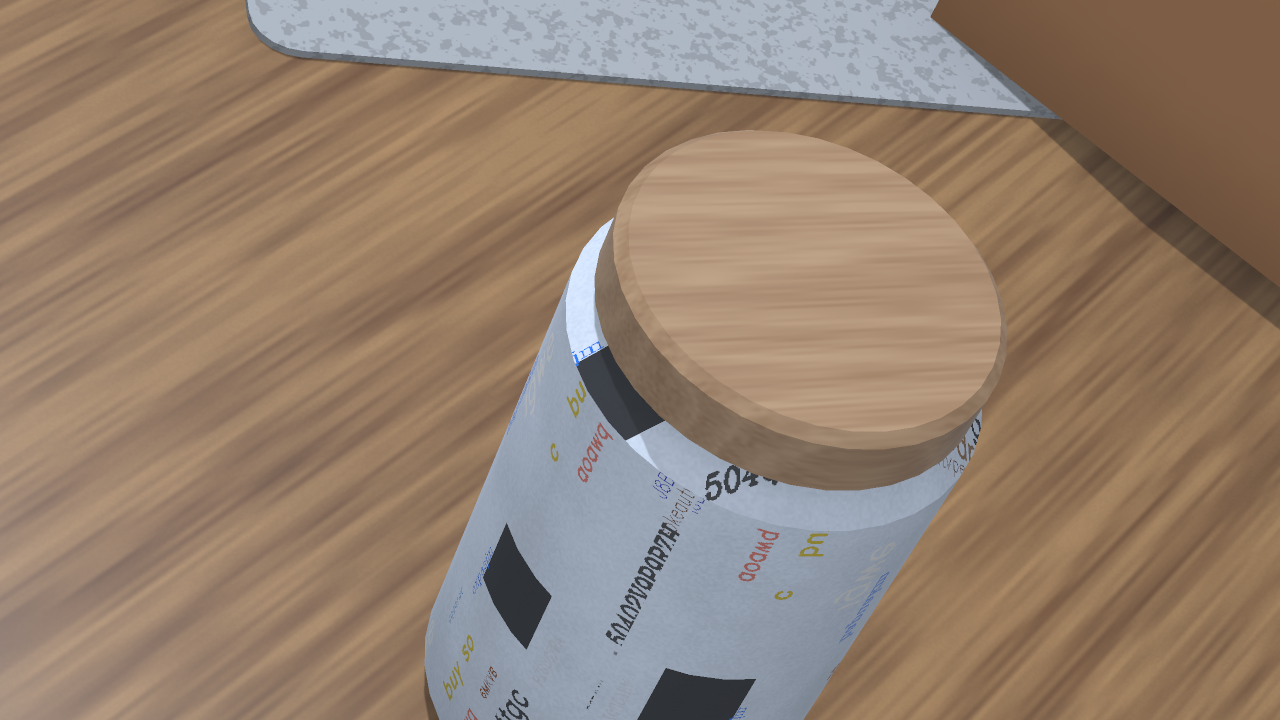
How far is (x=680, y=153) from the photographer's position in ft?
1.39

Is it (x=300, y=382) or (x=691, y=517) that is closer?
(x=691, y=517)

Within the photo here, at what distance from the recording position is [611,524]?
419 millimetres

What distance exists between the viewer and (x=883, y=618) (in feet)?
1.78

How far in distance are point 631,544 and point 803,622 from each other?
34 mm

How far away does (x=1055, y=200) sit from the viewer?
0.65m

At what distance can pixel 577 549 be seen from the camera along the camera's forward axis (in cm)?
42.9

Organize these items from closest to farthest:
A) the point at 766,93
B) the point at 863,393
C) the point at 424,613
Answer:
1. the point at 863,393
2. the point at 424,613
3. the point at 766,93

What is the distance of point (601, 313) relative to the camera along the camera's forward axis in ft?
1.35

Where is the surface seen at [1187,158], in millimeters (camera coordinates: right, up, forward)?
(141, 52, 648)

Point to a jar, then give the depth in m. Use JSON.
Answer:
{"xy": [721, 443], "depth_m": 0.399}

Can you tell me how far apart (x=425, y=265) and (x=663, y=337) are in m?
0.18

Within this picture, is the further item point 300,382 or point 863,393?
point 300,382

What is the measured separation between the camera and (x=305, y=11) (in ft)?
1.99

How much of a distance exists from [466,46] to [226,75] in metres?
0.06

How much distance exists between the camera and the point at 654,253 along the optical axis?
407 millimetres

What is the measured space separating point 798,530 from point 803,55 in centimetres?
26.8

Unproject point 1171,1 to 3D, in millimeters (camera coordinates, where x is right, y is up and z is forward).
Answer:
(132, 89, 628)
